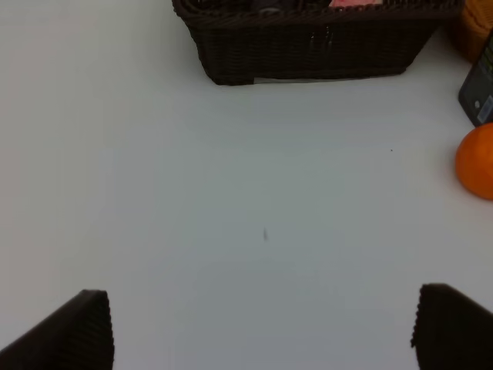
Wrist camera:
Is the arm lined up on the dark basket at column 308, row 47, give or take 0.05 meters?
Answer:
Nope.
You're trying to reach the orange. Move left or right?
Answer:
It's right for the orange.
How far does the arm still need to advance before the fingertips are even with the orange (m)?
Answer:
Around 0.314 meters forward.
Depth of the dark basket from the viewer (m)?
Answer:
The dark basket sits about 0.499 meters away.
